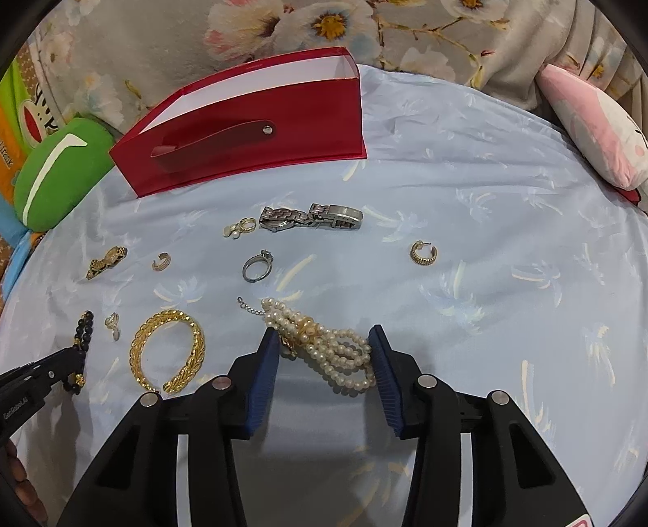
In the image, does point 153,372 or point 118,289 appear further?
point 118,289

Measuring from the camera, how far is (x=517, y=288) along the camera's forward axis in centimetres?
13.3

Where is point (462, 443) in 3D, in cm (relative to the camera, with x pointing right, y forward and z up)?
(6.5, 8.4, -8.4)

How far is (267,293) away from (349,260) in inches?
2.23

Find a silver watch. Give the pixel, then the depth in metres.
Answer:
(311, 217), 0.188 metres

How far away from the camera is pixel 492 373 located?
0.103 m

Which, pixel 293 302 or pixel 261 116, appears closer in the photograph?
pixel 293 302

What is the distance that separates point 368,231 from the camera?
181 millimetres

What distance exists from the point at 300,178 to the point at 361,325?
0.161m

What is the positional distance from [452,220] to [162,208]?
0.973ft

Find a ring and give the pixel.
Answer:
(257, 265)

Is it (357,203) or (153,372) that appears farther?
(357,203)

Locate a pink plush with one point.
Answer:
(598, 127)

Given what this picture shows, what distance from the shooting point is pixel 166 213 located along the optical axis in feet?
0.782

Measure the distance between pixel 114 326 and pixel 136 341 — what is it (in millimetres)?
41

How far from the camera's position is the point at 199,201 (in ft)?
0.781

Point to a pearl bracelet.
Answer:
(344, 357)

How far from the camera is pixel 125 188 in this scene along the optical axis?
12.99 inches

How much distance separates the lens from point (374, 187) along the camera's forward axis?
21.6 cm

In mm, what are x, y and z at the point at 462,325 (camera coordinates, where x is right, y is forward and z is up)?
(77, 124, -34)

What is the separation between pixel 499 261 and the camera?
149 mm
